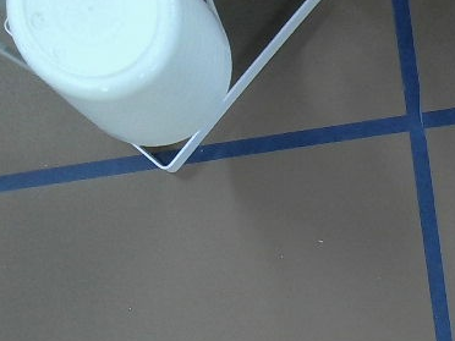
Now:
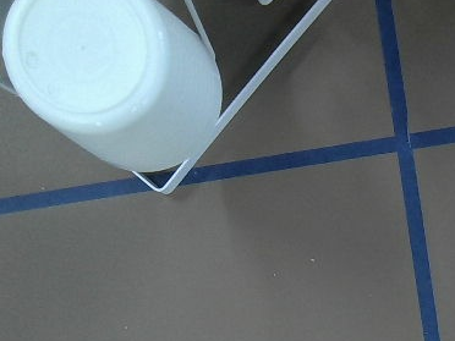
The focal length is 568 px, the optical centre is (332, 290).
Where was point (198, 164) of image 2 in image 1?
[205, 141]
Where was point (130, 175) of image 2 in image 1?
[134, 152]
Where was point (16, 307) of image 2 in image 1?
[17, 287]
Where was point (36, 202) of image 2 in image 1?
[38, 179]
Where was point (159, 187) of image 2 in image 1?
[164, 165]
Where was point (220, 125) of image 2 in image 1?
[229, 101]
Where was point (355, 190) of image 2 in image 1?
[365, 170]
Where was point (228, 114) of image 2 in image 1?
[236, 89]
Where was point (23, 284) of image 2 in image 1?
[25, 263]
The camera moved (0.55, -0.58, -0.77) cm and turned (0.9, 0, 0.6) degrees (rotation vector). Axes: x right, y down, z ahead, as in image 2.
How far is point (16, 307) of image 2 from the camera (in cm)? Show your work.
Same point in image 1: (17, 287)
Lens distortion: small
With the camera's turn undone = (17, 287) rotated by (-0.9, 0, -0.6) degrees = (17, 299)
Shift in y = 299 − 307 = -8 px, too small to triangulate
Depth ≈ 38.3 cm
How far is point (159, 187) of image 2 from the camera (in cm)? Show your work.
Same point in image 1: (164, 165)
Lens distortion: small
With the camera's turn undone = (164, 165) rotated by (-0.9, 0, -0.6) degrees = (163, 176)
Shift in y = 176 − 187 = -11 px
Pixels from centre = 176 − 290 = -114 px
Depth = (focal length × move down − pixels from centre × move ahead) ÷ shift = (568 × (-0.58) − (-114) × (-0.77)) ÷ (-11) = (-329.44 − 87.78) ÷ (-11) = -417.22 ÷ (-11) = 37.9 cm
